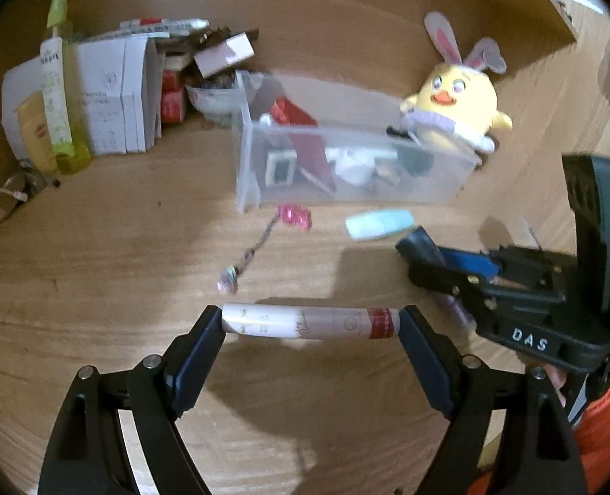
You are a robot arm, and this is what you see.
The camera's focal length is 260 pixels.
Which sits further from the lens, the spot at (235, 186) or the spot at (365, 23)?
The spot at (365, 23)
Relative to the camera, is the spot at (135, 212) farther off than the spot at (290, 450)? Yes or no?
Yes
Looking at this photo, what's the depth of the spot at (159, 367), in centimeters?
Roughly 6.9 centimeters
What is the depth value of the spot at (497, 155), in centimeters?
Roughly 36.3 centimeters
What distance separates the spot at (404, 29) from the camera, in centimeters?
Roughly 30.5 centimeters
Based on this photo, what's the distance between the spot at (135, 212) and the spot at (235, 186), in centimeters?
Roughly 9.5 centimeters
